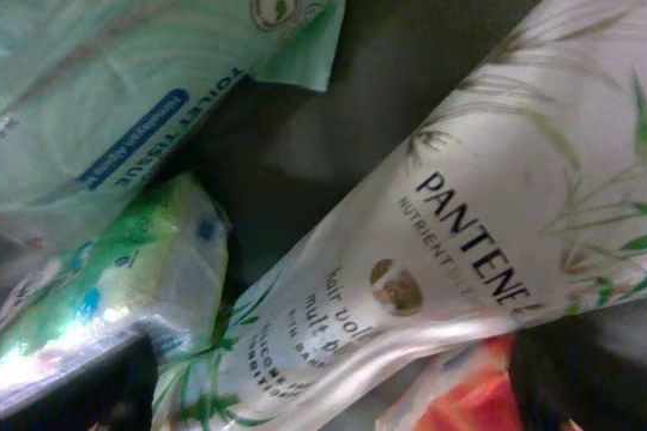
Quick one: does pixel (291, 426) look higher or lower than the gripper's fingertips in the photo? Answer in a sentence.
Pixel (291, 426) is lower in the photo.

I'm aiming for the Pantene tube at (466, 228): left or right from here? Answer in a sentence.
For alignment with the Pantene tube at (466, 228), the direction of travel is right.

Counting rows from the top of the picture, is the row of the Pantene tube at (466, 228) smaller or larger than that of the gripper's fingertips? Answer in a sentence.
The row number is smaller for the Pantene tube at (466, 228).

